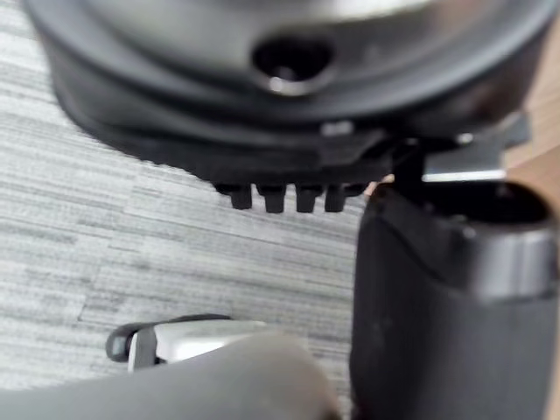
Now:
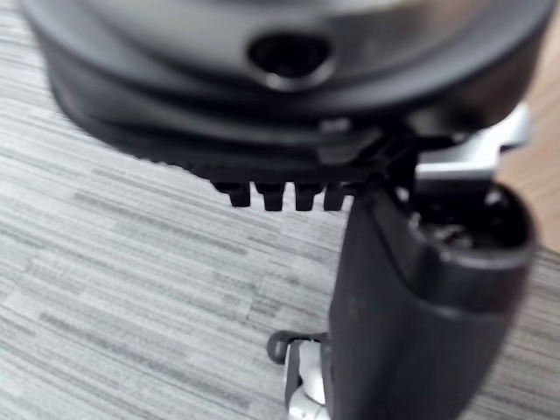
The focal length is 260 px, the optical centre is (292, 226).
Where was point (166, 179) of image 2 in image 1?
out of view
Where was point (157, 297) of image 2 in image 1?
out of view
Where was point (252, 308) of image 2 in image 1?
[86, 306]
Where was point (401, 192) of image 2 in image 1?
moved
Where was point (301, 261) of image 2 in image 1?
[152, 242]
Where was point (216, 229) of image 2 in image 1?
[29, 214]
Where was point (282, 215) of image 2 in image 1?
[126, 191]
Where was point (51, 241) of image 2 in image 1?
out of view
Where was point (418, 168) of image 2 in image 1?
moved
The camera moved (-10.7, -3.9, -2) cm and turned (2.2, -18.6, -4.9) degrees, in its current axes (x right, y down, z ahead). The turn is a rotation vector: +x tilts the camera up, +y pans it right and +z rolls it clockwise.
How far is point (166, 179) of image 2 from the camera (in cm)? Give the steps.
In image 1: out of view, so can't triangulate
Estimated depth: about 60.2 cm
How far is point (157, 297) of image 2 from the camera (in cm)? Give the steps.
In image 1: out of view, so can't triangulate
Estimated depth: about 51.1 cm
